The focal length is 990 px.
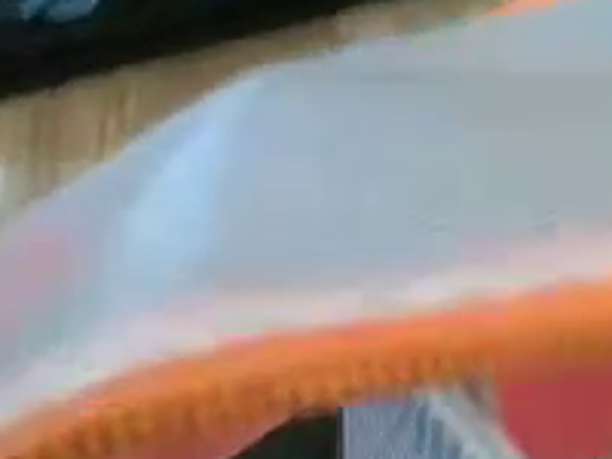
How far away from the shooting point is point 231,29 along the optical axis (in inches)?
14.45

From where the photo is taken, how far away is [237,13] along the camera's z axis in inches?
14.27

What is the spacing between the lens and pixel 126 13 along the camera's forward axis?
356mm

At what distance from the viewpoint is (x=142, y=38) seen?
36.4 cm

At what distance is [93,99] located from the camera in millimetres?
367

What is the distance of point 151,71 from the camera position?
1.212 ft
